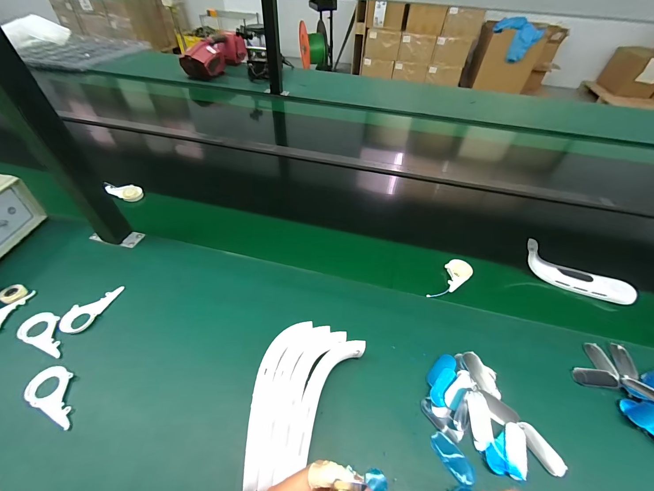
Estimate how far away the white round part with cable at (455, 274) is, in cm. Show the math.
Opposite edges: (426, 297), (467, 263)
Physical size parallel to the image plane ~ 10.1 cm
Size in the image = sqrt((467 - 426)**2 + (297 - 263)**2) = 53 px
Focal length ~ 280 px
Distance = focal length * physical size / size in the image = 280 * 10.1 / 53 = 53.4 cm
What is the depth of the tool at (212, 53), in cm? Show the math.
Opposite edges: (184, 72), (243, 38)
Physical size parallel to the image plane ~ 31.6 cm
Size in the image = sqrt((243 - 184)**2 + (72 - 38)**2) = 68 px
Distance = focal length * physical size / size in the image = 280 * 31.6 / 68 = 130.1 cm
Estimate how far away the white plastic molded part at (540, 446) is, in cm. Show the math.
Opposite edges: (518, 423), (564, 475)
Physical size parallel to the image plane ~ 8.7 cm
Size in the image = sqrt((564 - 518)**2 + (475 - 423)**2) = 69 px
Distance = focal length * physical size / size in the image = 280 * 8.7 / 69 = 35.3 cm
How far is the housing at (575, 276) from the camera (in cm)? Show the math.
Opposite edges: (526, 248), (636, 299)
Physical size parallel to the image plane ~ 22.9 cm
Size in the image = sqrt((636 - 526)**2 + (299 - 248)**2) = 121 px
Distance = focal length * physical size / size in the image = 280 * 22.9 / 121 = 53.0 cm
